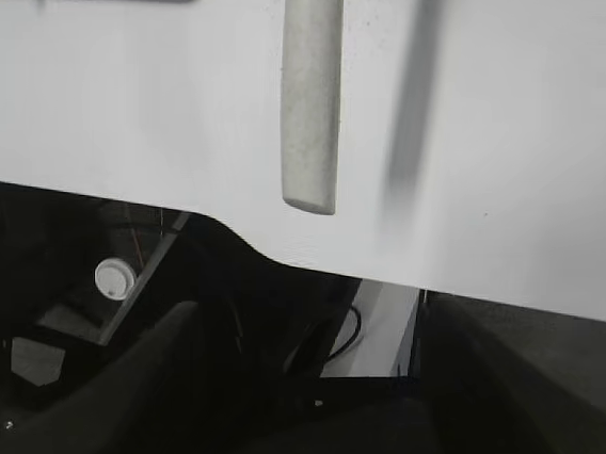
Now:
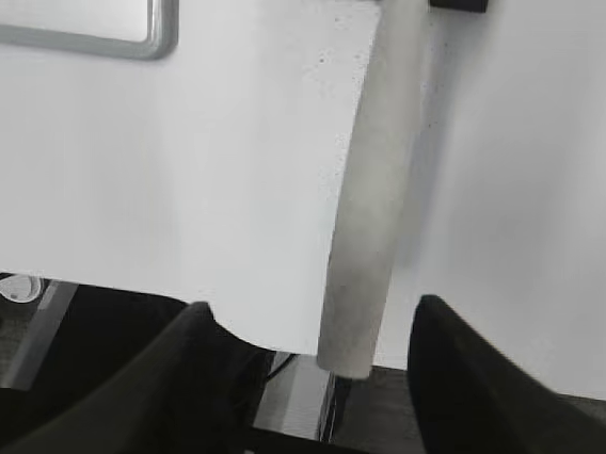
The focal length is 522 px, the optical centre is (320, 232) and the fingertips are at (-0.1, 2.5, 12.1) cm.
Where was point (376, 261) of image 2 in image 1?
[310, 78]
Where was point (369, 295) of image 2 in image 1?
[310, 110]
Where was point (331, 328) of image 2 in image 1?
[285, 149]
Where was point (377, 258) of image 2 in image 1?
[310, 75]
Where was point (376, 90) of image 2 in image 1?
out of view
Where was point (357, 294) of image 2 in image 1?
[300, 109]
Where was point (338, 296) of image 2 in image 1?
[285, 116]
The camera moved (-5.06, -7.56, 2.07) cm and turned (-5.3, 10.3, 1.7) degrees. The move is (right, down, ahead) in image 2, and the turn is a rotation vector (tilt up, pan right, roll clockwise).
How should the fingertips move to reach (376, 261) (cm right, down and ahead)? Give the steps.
In image 1: (310, 78)
Lens distortion: small
With the camera's turn undone = (310, 78) rotated by (5.3, -10.3, -1.7) degrees = (207, 22)
Shift in y = 22 − 261 = -239 px
Pixels from centre = 22 − 232 = -210 px
Depth = (focal length × move down − pixels from centre × move ahead) / shift = (522 × (-7.56) − (-210) × 2.07) / (-239) = (-3946.32 − (-434.7)) / (-239) = -3511.62 / (-239) = 14.7 cm
Right of the camera = (x − centre x) × depth / focal length = (376 − 320) × 14.7 / 522 = 1.6 cm
Down from the camera = (y − centre y) × depth / focal length = (261 − 232) × 14.7 / 522 = 0.8 cm
From the fingertips = (right, down, depth) − fingertips = (1.6, 0.8, 14.7) − (-0.1, 2.5, 12.1) = (1.7, -1.7, 2.6) cm
Between the fingers? no
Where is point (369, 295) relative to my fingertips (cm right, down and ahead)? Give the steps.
In image 1: (310, 110)
Lens distortion: small
With the camera's turn undone = (310, 110) rotated by (5.3, -10.3, -1.7) degrees = (209, 56)
Shift in y = 56 − 295 = -239 px
Pixels from centre = 56 − 232 = -176 px
Depth = (focal length × move down − pixels from centre × move ahead) / shift = (522 × (-7.56) − (-176) × 2.07) / (-239) = (-3946.32 − (-364.32)) / (-239) = -3582 / (-239) = 15.0 cm
Right of the camera = (x − centre x) × depth / focal length = (369 − 320) × 15.0 / 522 = 1.4 cm
Down from the camera = (y − centre y) × depth / focal length = (295 − 232) × 15.0 / 522 = 1.8 cm
From the fingertips = (right, down, depth) − fingertips = (1.4, 1.8, 15.0) − (-0.1, 2.5, 12.1) = (1.5, -0.7, 2.9) cm
Between the fingers? no
